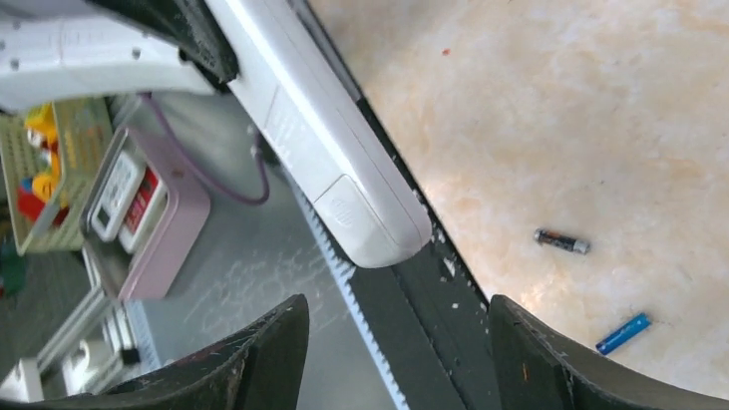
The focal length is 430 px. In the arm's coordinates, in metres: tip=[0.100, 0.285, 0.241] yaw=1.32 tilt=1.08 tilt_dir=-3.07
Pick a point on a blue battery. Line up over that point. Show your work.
Blue battery: pixel (635, 326)
Going straight down, the gripper lands at: (549, 297)
Error right in the picture ≈ 0.062 m
Error up in the picture ≈ -0.020 m
Picture right, in the arm's axes = (cos(yaw), sin(yaw)) = (cos(1.32), sin(1.32)) = (0.248, 0.969)
Picture up, in the arm's axes = (-sin(yaw), cos(yaw)) = (-0.969, 0.248)
Move = error right × picture right + error up × picture up = 0.062 × (0.248, 0.969) + (-0.020) × (-0.969, 0.248) = (0.035, 0.055) m
Target = tip + move = (0.100, 0.285) + (0.035, 0.055) = (0.135, 0.340) m
Distance to move = √(0.035² + 0.055²) = 0.065 m
Lined up before the move (within 0.02 m)? 0.065 ≥ 0.02, so no
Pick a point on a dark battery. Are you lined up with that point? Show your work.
Dark battery: pixel (546, 236)
Going straight down, the gripper lands at: (549, 297)
Error right in the picture ≈ 0.002 m
Error up in the picture ≈ 0.048 m
Picture right, in the arm's axes = (cos(yaw), sin(yaw)) = (cos(1.32), sin(1.32)) = (0.248, 0.969)
Picture up, in the arm's axes = (-sin(yaw), cos(yaw)) = (-0.969, 0.248)
Move = error right × picture right + error up × picture up = 0.002 × (0.248, 0.969) + 0.048 × (-0.969, 0.248) = (-0.046, 0.014) m
Target = tip + move = (0.100, 0.285) + (-0.046, 0.014) = (0.054, 0.299) m
Distance to move = √((-0.046)² + 0.014²) = 0.048 m
Lined up (within 0.02 m)? 0.048 ≥ 0.02, so no
